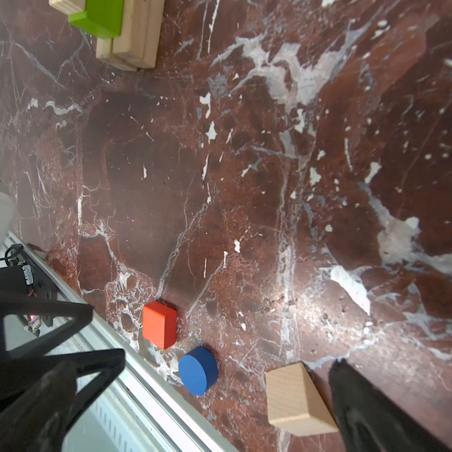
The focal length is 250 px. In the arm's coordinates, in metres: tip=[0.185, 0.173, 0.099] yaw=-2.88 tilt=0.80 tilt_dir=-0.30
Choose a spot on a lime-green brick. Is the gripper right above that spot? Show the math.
Lime-green brick: pixel (100, 19)
Spot straight below the gripper: (290, 302)
Offset right in the image ≈ -0.129 m
Offset up in the image ≈ 0.191 m
Image right, in the arm's axes = (cos(yaw), sin(yaw)) = (cos(-2.88), sin(-2.88)) = (-0.966, -0.259)
Image up, in the arm's axes = (-sin(yaw), cos(yaw)) = (0.259, -0.966)
Move = offset right × image right + offset up × image up = -0.129 × (-0.966, -0.259) + 0.191 × (0.259, -0.966) = (0.174, -0.151) m
Target = tip + move = (0.185, 0.173) + (0.174, -0.151) = (0.359, 0.022) m
Length of the move = √(0.174² + (-0.151)²) = 0.230 m
Lined up (within 0.02 m)? 0.230 ≥ 0.02, so no
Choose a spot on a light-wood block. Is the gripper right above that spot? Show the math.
Light-wood block: pixel (298, 413)
Spot straight below the gripper: (290, 302)
Offset right in the image ≈ 0.013 m
Offset up in the image ≈ -0.052 m
Image right, in the arm's axes = (cos(yaw), sin(yaw)) = (cos(-2.88), sin(-2.88)) = (-0.966, -0.259)
Image up, in the arm's axes = (-sin(yaw), cos(yaw)) = (0.259, -0.966)
Move = offset right × image right + offset up × image up = 0.013 × (-0.966, -0.259) + (-0.052) × (0.259, -0.966) = (-0.026, 0.047) m
Target = tip + move = (0.185, 0.173) + (-0.026, 0.047) = (0.159, 0.220) m
Length of the move = √((-0.026)² + 0.047²) = 0.054 m
Lined up (within 0.02 m)? 0.054 ≥ 0.02, so no
